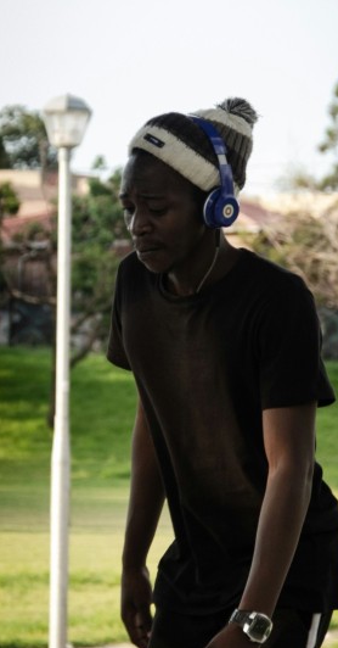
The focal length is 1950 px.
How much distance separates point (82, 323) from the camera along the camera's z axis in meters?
52.9

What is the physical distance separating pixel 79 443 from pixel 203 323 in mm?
48599

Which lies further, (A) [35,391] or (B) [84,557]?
(A) [35,391]

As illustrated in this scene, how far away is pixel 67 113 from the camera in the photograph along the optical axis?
12.9 m

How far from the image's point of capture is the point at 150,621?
13.9 ft

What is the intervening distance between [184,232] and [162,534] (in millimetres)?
29067

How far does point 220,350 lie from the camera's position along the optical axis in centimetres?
377

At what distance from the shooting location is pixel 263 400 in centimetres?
372

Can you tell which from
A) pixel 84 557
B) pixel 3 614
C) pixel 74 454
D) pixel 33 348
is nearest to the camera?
pixel 3 614

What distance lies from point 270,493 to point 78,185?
2641 inches

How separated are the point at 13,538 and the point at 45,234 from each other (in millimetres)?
25728

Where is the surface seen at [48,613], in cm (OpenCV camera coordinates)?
(-121, 288, 1962)

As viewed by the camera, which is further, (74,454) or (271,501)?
(74,454)

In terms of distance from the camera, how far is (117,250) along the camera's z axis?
5180 centimetres

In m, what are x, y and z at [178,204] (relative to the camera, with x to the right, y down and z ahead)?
(0.02, -0.23, 3.79)

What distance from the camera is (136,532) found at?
416cm

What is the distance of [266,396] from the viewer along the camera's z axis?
12.2 feet

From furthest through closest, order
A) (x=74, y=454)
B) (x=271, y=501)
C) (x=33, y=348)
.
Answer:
(x=33, y=348)
(x=74, y=454)
(x=271, y=501)

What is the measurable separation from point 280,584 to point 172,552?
43cm

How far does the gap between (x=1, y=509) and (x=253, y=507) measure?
33961 millimetres

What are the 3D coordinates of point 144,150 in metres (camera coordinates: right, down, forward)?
(-0.05, -0.34, 3.81)

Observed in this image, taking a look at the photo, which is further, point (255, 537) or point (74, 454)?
point (74, 454)

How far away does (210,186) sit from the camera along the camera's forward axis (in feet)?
12.5
